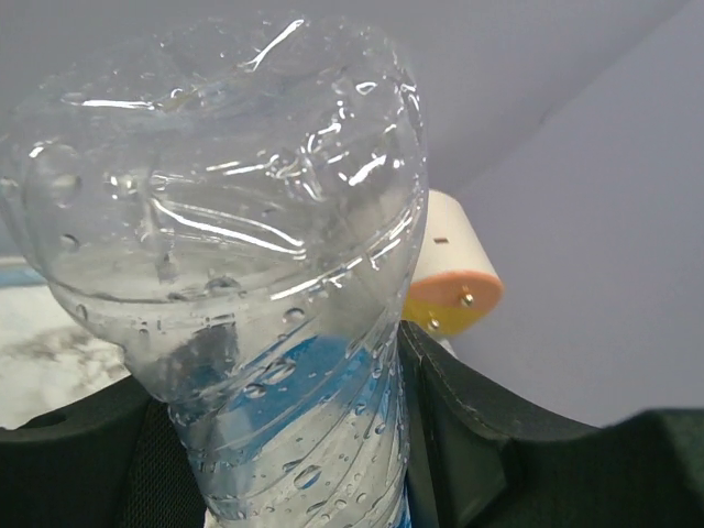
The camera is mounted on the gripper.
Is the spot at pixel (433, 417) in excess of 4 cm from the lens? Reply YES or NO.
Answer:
YES
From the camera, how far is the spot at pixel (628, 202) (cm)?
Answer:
about 82.9 cm
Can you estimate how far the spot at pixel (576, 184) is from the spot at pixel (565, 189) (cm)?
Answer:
about 2.0 cm
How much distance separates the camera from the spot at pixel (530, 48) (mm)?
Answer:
about 682 mm
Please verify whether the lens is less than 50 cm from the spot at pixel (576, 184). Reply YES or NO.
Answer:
NO
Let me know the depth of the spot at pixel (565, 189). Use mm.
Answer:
about 892 mm
